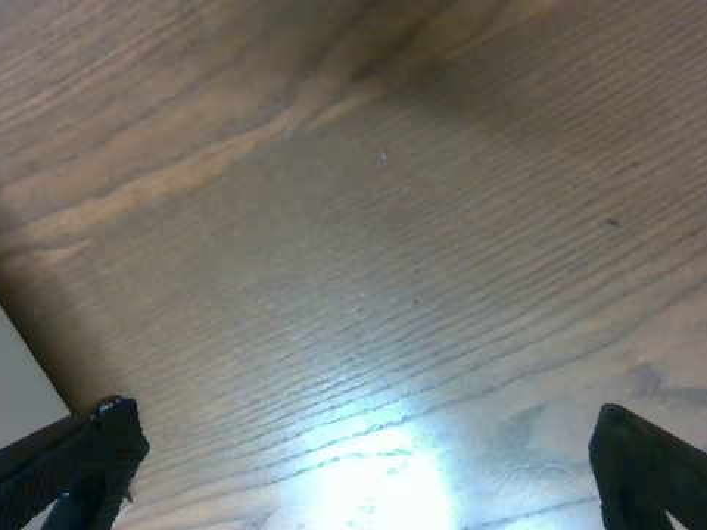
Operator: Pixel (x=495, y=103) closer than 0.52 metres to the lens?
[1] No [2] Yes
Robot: 2
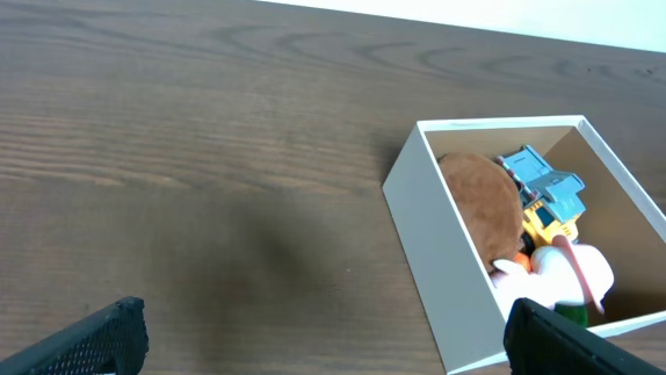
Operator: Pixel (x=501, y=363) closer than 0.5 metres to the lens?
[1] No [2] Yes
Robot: 2
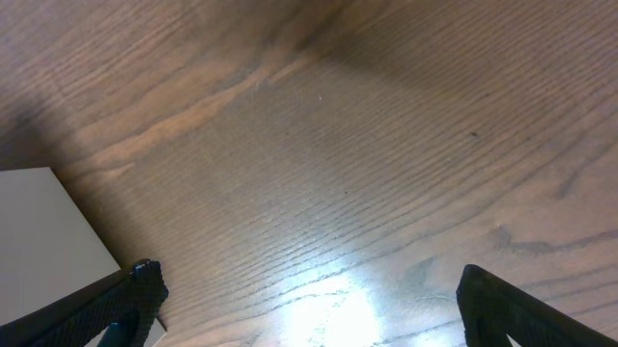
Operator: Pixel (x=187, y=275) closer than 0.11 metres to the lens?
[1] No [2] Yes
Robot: 1
